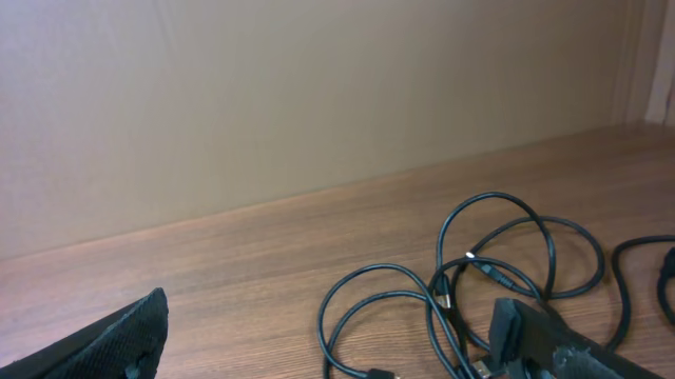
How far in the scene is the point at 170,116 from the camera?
1.901ft

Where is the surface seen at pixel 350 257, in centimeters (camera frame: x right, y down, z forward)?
(2.1, 8.7, 43.3)

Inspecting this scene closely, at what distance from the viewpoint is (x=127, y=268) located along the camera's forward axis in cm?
53.6

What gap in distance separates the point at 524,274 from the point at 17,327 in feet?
2.080

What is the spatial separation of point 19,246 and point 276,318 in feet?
2.128

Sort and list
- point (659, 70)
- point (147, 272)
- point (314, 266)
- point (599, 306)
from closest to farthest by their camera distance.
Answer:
point (599, 306) < point (314, 266) < point (147, 272) < point (659, 70)

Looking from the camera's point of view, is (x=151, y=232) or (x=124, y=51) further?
(x=151, y=232)

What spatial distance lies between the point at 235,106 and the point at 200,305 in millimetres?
324

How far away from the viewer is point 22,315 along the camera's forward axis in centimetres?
48.4

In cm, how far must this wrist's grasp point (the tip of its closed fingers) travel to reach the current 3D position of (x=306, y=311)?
28.9

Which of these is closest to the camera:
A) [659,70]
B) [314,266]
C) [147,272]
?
[314,266]

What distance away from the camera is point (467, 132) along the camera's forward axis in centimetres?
60.5

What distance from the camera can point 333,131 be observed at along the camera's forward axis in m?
0.597

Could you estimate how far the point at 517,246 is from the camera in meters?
0.381

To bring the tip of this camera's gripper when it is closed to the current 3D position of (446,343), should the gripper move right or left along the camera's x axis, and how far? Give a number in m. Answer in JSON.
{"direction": "right", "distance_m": 0.097}

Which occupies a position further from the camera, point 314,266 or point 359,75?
point 359,75

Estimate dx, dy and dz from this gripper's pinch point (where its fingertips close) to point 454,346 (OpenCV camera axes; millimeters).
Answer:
(94, 89, 170)

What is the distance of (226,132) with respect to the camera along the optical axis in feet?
1.946

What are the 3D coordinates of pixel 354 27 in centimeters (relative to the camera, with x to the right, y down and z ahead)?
(3.2, -25.0, 52.9)

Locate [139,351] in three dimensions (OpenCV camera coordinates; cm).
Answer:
(-4.6, 3.9, 8.1)

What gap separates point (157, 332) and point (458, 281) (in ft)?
1.059

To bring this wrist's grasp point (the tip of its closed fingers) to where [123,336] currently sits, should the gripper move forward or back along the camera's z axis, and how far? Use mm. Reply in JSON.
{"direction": "back", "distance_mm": 20}

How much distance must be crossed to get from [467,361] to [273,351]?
0.175 metres

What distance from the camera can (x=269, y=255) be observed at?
480mm

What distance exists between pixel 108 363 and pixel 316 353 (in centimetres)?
27.1

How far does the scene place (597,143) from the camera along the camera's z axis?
0.558 m

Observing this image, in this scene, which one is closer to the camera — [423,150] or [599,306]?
[599,306]
